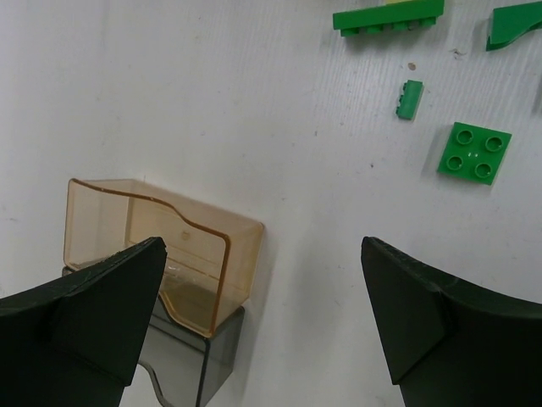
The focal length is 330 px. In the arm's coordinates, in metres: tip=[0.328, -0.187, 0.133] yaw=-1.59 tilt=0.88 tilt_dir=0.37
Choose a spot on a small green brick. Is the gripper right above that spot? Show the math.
Small green brick: pixel (408, 99)
Where the gripper would land: (330, 214)
Offset right in the image ≈ 0.054 m
Offset up in the image ≈ 0.079 m
Image right, in the arm's axes = (cos(yaw), sin(yaw)) = (cos(-1.59), sin(-1.59)) = (-0.019, -1.000)
Image up, in the arm's axes = (-sin(yaw), cos(yaw)) = (1.000, -0.019)
Move = offset right * image right + offset up * image up = 0.054 * (-0.019, -1.000) + 0.079 * (1.000, -0.019) = (0.078, -0.056) m
Target = tip + move = (0.328, -0.187) + (0.078, -0.056) = (0.406, -0.243) m
Length of the move = sqrt(0.078^2 + (-0.056)^2) = 0.096 m
Lined up (within 0.02 m)? 0.096 >= 0.02, so no
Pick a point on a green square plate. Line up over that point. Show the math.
Green square plate: pixel (474, 153)
Where the gripper would land: (330, 214)
Offset right in the image ≈ 0.093 m
Offset up in the image ≈ 0.043 m
Image right, in the arm's axes = (cos(yaw), sin(yaw)) = (cos(-1.59), sin(-1.59)) = (-0.019, -1.000)
Image up, in the arm's axes = (-sin(yaw), cos(yaw)) = (1.000, -0.019)
Move = offset right * image right + offset up * image up = 0.093 * (-0.019, -1.000) + 0.043 * (1.000, -0.019) = (0.041, -0.094) m
Target = tip + move = (0.328, -0.187) + (0.041, -0.094) = (0.369, -0.281) m
Length of the move = sqrt(0.041^2 + (-0.094)^2) = 0.103 m
Already lined up (within 0.02 m)? 0.103 >= 0.02, so no
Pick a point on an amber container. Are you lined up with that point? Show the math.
Amber container: pixel (188, 250)
Where the gripper would land: (330, 214)
Offset right in the image ≈ -0.136 m
Offset up in the image ≈ -0.040 m
Image right, in the arm's axes = (cos(yaw), sin(yaw)) = (cos(-1.59), sin(-1.59)) = (-0.019, -1.000)
Image up, in the arm's axes = (-sin(yaw), cos(yaw)) = (1.000, -0.019)
Move = offset right * image right + offset up * image up = -0.136 * (-0.019, -1.000) + (-0.040) * (1.000, -0.019) = (-0.037, 0.137) m
Target = tip + move = (0.328, -0.187) + (-0.037, 0.137) = (0.291, -0.050) m
Length of the move = sqrt((-0.037)^2 + 0.137^2) = 0.142 m
Lined up (within 0.02 m)? 0.142 >= 0.02, so no
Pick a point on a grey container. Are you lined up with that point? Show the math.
Grey container: pixel (182, 365)
Where the gripper would land: (330, 214)
Offset right in the image ≈ -0.106 m
Offset up in the image ≈ -0.121 m
Image right, in the arm's axes = (cos(yaw), sin(yaw)) = (cos(-1.59), sin(-1.59)) = (-0.019, -1.000)
Image up, in the arm's axes = (-sin(yaw), cos(yaw)) = (1.000, -0.019)
Move = offset right * image right + offset up * image up = -0.106 * (-0.019, -1.000) + (-0.121) * (1.000, -0.019) = (-0.119, 0.108) m
Target = tip + move = (0.328, -0.187) + (-0.119, 0.108) = (0.209, -0.079) m
Length of the move = sqrt((-0.119)^2 + 0.108^2) = 0.161 m
Lined up (within 0.02 m)? 0.161 >= 0.02, so no
